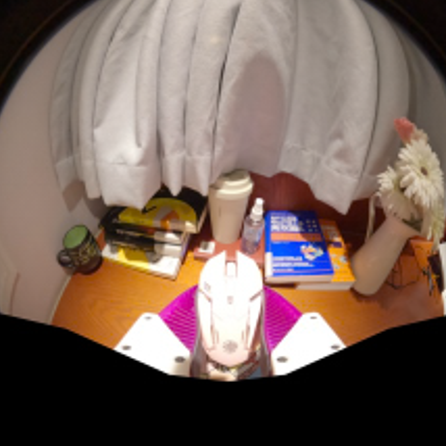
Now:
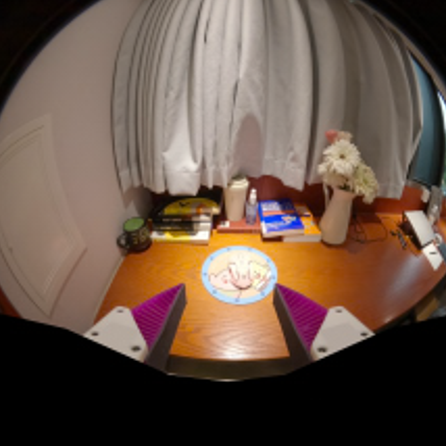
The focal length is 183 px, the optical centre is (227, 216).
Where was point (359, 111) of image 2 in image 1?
[416, 107]
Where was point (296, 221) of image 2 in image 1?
[323, 259]
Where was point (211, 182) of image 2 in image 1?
[176, 182]
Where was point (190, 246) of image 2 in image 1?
[151, 278]
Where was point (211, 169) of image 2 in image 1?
[176, 158]
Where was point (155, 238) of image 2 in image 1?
[106, 257]
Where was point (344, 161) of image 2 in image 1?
[429, 182]
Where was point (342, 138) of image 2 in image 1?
[421, 138]
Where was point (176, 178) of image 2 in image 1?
[108, 175]
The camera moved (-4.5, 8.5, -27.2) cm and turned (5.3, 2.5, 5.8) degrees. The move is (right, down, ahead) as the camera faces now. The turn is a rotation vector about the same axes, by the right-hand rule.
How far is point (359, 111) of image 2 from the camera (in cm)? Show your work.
In image 1: (416, 107)
Lens distortion: too large to triangulate
Depth by eye: about 49.8 cm
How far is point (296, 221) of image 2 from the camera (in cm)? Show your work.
In image 1: (323, 259)
Lens distortion: too large to triangulate
Depth by eye: about 61.8 cm
